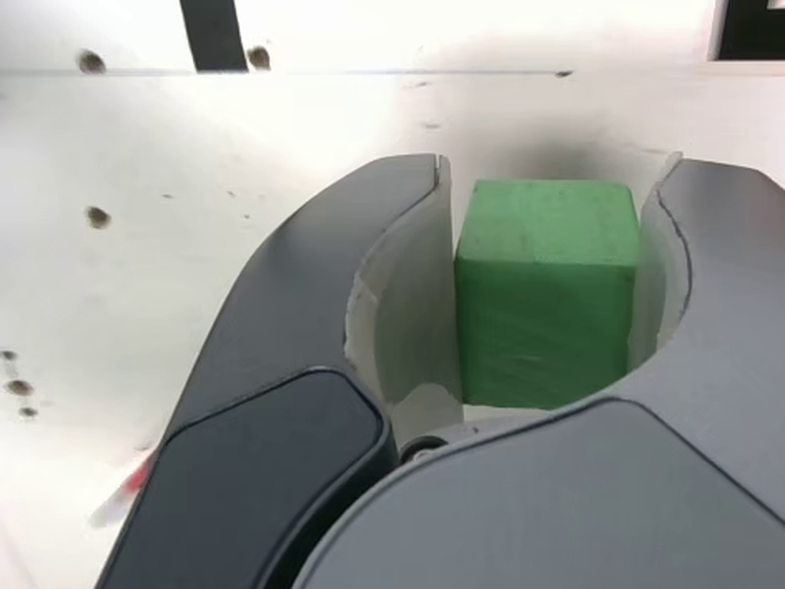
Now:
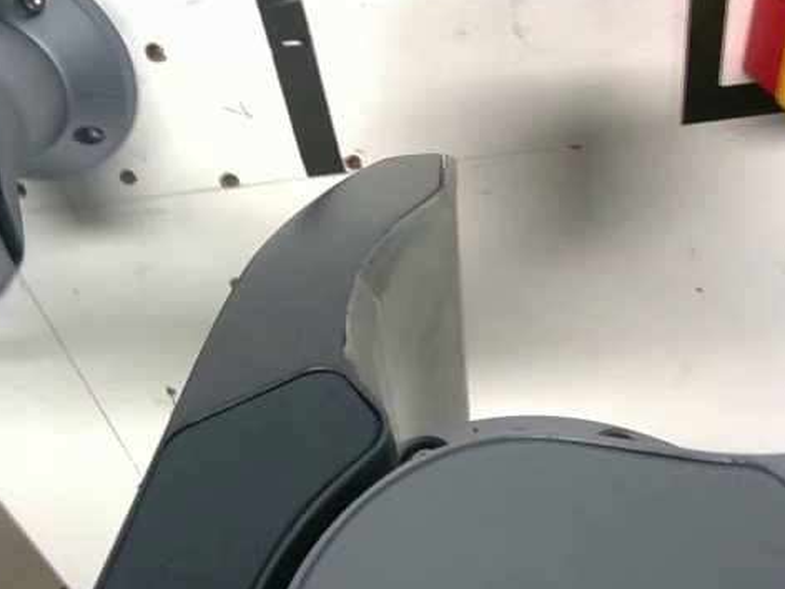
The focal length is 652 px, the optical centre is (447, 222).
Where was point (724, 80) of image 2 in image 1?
[775, 3]
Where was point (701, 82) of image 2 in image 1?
out of view
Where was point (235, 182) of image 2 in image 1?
[98, 65]
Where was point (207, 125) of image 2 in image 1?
out of view
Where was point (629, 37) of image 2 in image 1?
out of view
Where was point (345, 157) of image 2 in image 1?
[248, 49]
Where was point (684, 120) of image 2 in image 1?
[714, 56]
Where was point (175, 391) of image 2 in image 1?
[14, 355]
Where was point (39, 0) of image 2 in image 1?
out of view
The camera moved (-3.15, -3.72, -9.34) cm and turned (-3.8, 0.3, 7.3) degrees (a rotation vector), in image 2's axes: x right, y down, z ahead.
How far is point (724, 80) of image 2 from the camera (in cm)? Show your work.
In image 1: (775, 3)
Lens distortion: small
Without the rotation = (775, 3) rotated by (3.8, -0.3, -7.3) degrees = (746, -87)
Parallax in y = -87 - 80 = -167 px
Pixels from centre = -87 - 222 = -309 px
Depth = (focal length * move down - pixels from centre * move ahead) / parallax = (652 * (-3.72) - (-309) * (-9.34)) / (-167) = (-2425.44 - 2886.06) / (-167) = -5311.5 / (-167) = 31.8 cm
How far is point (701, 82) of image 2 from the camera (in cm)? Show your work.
In image 1: out of view, so can't triangulate
Depth: about 31.0 cm
